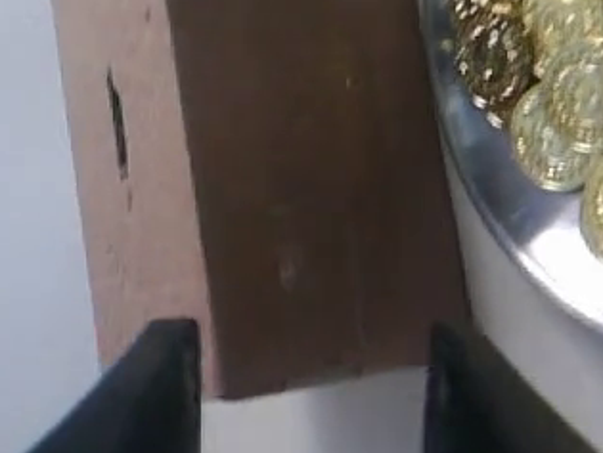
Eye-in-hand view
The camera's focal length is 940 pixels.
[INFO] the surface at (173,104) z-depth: 12 inches
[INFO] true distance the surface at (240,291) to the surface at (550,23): 5 inches
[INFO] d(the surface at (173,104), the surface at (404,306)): 4 inches
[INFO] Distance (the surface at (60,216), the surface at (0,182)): 2 inches
